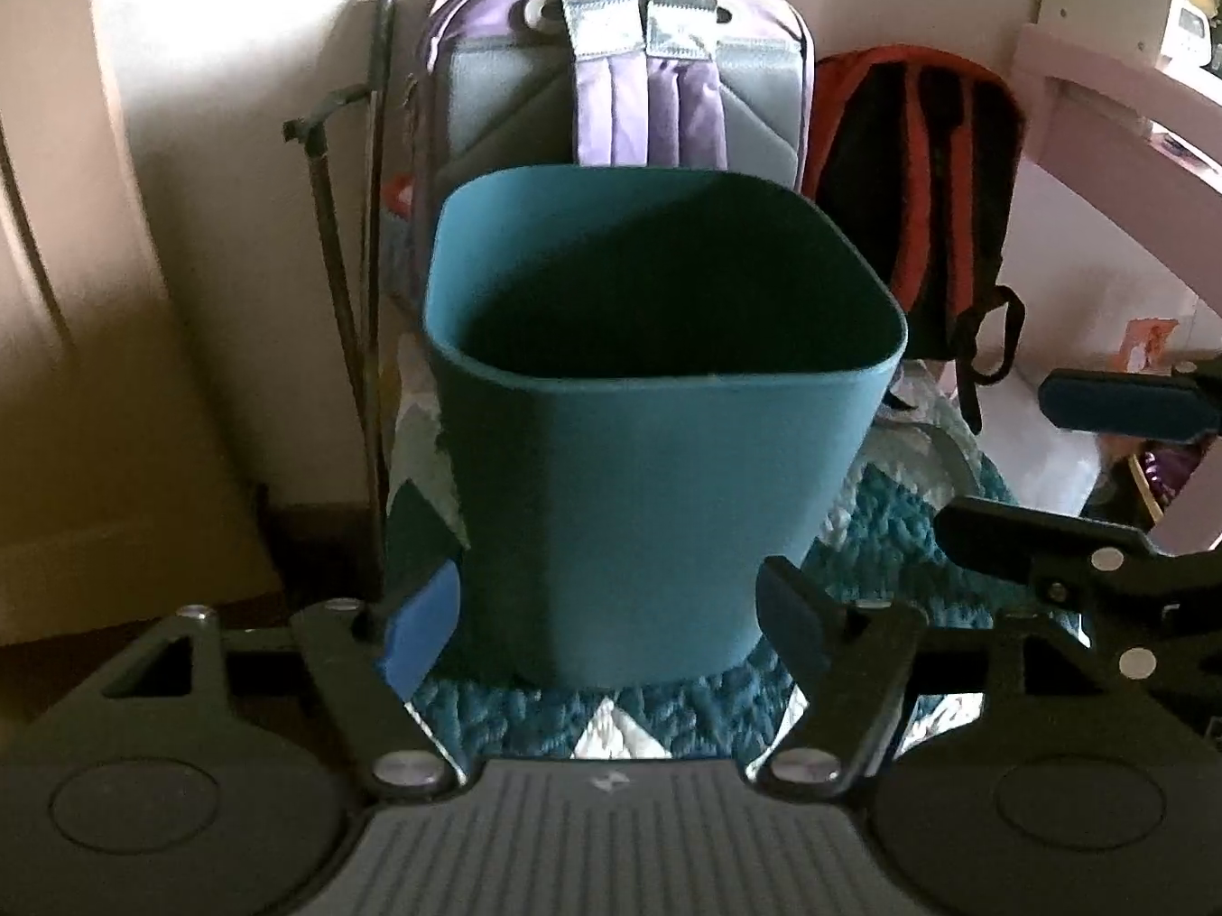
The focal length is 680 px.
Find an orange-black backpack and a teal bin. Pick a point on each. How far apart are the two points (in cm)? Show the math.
Orange-black backpack: at (913, 153), depth: about 60.5 cm
Teal bin: at (662, 357), depth: about 51.4 cm
Difference across the image: about 34.8 cm
Depth difference = 60.5 - 51.4 = 9.1 cm
Distance = sqrt(difference across the image^2 + depth difference^2) = sqrt(34.8^2 + 9.1^2) = 36.0 cm
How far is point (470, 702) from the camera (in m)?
0.435
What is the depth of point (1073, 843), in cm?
4.0
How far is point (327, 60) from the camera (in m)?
0.555
